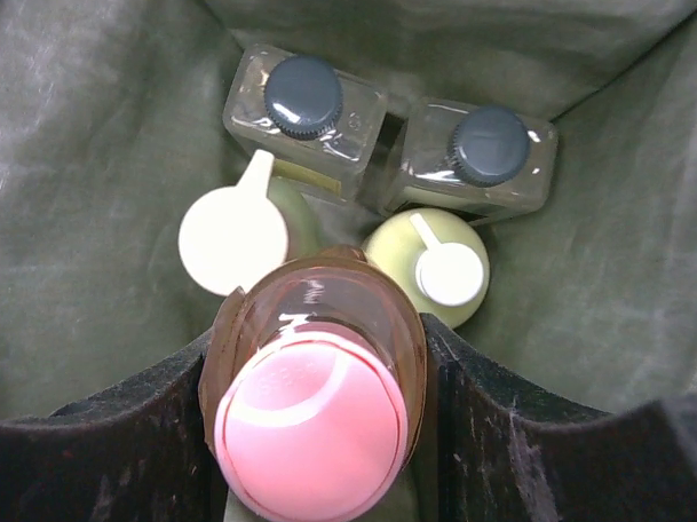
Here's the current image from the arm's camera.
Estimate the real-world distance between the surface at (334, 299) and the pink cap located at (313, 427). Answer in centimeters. 3.0 centimeters.
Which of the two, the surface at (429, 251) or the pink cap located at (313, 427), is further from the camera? The surface at (429, 251).
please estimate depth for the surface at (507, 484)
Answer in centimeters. 6.3 centimeters.
